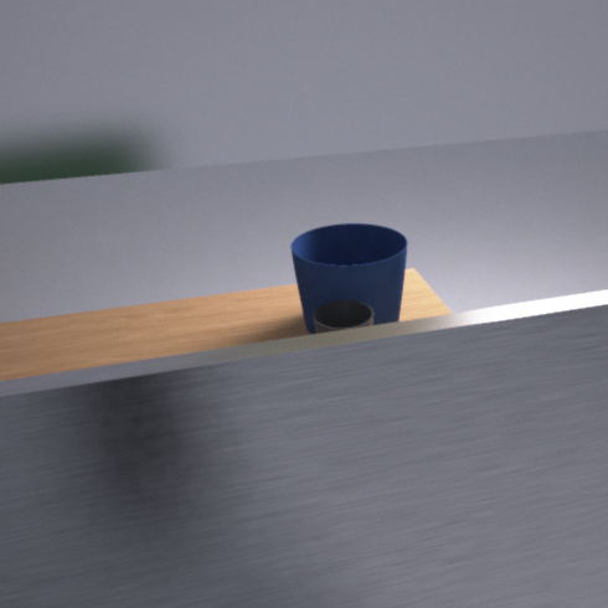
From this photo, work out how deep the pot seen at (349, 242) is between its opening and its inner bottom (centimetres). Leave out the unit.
14
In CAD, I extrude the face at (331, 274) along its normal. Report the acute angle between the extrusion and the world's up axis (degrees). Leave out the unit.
86
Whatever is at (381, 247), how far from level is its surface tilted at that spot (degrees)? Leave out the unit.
85
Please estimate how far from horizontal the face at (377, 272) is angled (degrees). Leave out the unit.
86
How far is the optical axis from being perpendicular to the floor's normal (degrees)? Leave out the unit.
27
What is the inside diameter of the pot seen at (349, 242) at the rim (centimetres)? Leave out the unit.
19
